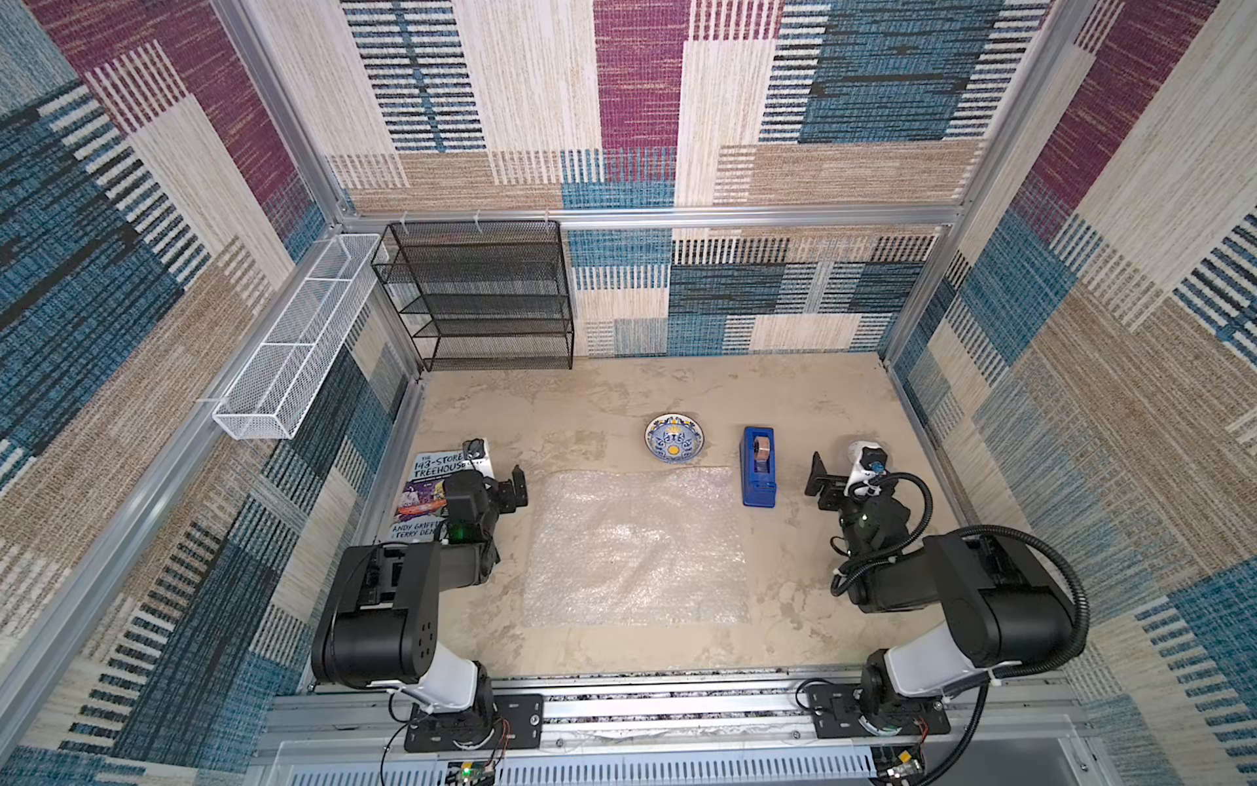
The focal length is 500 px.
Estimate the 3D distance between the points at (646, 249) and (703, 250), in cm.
12.1
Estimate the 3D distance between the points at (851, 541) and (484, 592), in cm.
62.4
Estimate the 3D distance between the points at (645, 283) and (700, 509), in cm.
50.7
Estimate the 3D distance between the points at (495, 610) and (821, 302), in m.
0.948
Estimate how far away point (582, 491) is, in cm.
99.2
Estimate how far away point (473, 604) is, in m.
0.867
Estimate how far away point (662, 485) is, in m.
1.002
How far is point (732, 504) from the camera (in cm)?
96.6
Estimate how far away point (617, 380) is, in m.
1.189
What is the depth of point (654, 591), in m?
0.870
